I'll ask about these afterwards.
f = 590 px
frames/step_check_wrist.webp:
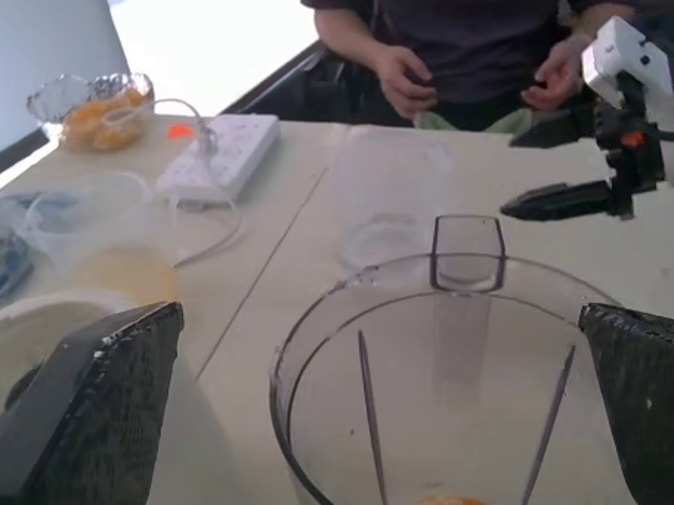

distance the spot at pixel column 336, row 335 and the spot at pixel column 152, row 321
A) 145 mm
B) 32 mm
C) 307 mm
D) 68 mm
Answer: A
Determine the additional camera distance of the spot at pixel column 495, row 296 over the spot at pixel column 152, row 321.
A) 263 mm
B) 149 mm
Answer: B
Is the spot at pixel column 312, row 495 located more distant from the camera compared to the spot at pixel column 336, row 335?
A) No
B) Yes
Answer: A
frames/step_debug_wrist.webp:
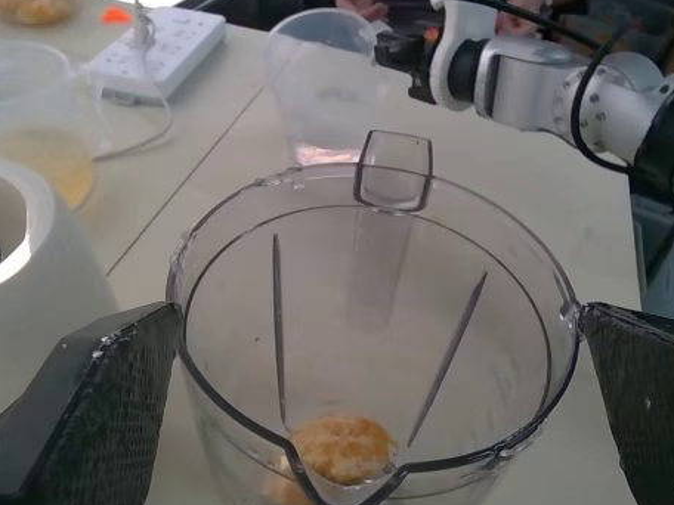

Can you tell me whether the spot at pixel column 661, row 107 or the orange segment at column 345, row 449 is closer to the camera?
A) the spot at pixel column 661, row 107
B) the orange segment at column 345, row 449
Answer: B
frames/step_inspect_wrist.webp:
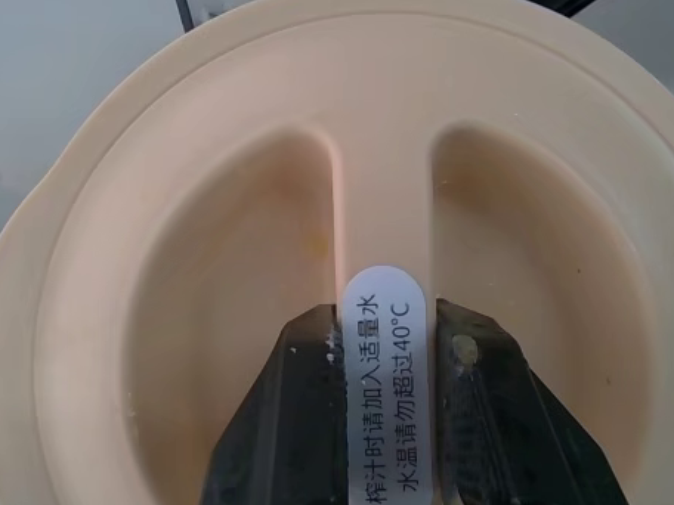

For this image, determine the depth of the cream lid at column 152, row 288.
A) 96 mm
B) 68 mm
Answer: A
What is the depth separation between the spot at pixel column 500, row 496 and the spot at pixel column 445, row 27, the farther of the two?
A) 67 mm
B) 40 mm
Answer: B
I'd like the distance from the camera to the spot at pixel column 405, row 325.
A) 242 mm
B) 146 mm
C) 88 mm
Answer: C
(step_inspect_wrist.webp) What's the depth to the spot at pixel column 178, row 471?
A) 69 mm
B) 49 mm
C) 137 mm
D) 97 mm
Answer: D
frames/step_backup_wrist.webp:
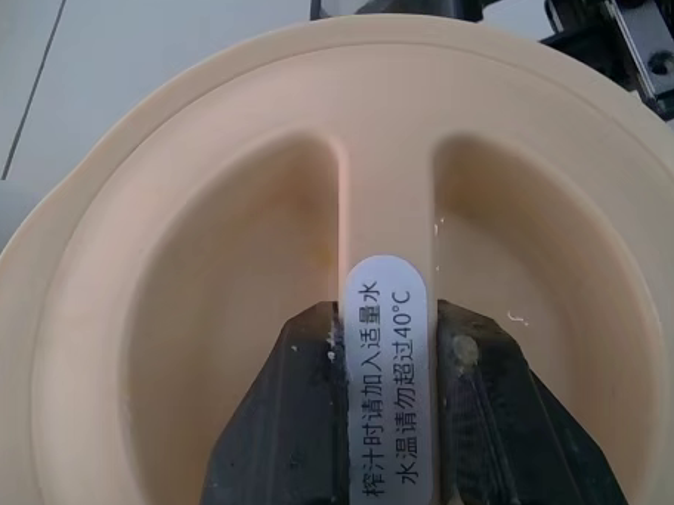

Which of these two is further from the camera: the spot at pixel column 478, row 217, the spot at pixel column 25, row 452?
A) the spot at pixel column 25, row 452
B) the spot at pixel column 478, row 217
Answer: B
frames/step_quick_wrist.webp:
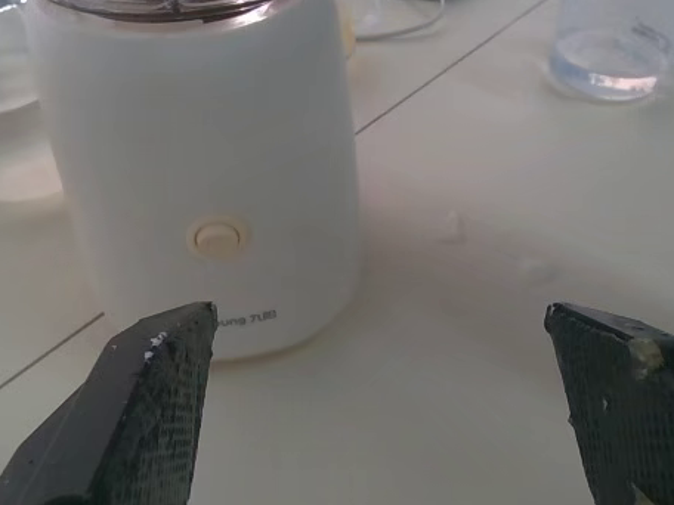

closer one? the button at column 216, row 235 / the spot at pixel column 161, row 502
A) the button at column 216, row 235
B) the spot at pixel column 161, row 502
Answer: B
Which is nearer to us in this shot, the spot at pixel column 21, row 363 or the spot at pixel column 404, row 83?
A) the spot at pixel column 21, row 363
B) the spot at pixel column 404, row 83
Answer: A
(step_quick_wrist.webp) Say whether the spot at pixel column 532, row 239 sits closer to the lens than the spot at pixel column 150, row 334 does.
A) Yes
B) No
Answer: B
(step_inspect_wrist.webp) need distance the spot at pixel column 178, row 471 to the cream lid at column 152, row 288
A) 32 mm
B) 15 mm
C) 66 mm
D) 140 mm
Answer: A
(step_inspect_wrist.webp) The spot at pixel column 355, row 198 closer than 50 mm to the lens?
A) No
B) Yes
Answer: A
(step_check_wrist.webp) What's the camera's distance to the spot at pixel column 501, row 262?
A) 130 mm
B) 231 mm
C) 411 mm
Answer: B
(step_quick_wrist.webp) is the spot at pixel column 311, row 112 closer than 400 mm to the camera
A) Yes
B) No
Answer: A
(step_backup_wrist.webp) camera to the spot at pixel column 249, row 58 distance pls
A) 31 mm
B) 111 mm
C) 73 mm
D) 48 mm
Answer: B
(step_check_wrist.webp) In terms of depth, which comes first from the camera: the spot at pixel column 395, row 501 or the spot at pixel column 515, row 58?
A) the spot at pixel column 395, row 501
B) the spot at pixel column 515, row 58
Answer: A
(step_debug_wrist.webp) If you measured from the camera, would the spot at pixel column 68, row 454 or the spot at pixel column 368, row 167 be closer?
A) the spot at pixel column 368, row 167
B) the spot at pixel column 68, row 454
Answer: B
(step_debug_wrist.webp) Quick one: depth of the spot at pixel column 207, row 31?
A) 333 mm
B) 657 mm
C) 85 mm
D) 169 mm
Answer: B
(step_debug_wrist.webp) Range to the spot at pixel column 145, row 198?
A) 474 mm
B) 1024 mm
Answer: A
